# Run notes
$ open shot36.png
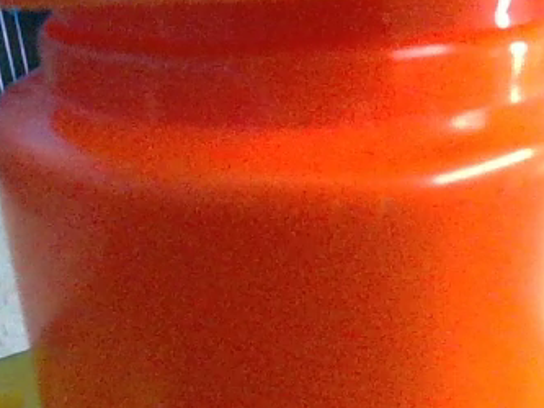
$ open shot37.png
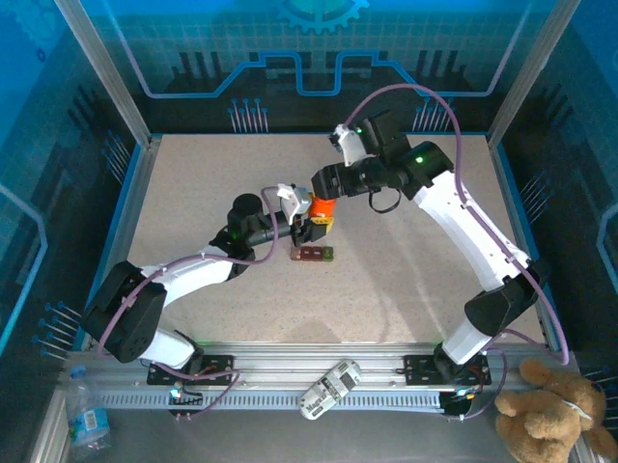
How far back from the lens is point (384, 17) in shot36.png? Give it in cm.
about 4.2cm
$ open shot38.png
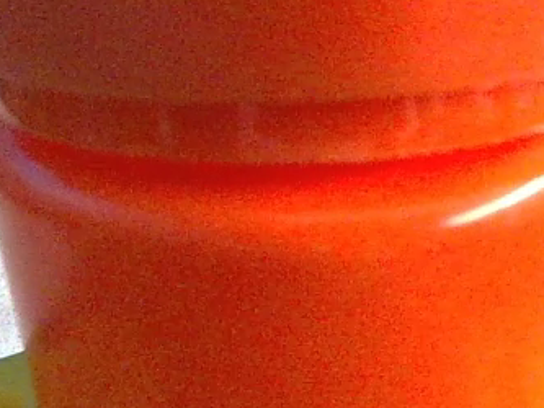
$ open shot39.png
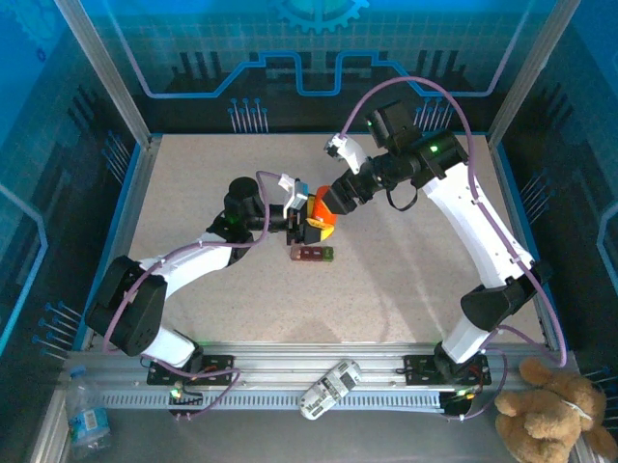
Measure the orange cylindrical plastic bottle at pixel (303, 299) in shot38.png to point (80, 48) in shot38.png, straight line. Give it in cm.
about 2.4cm
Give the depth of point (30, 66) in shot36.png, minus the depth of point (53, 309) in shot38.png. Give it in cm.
64.4cm
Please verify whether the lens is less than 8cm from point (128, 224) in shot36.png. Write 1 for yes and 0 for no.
1
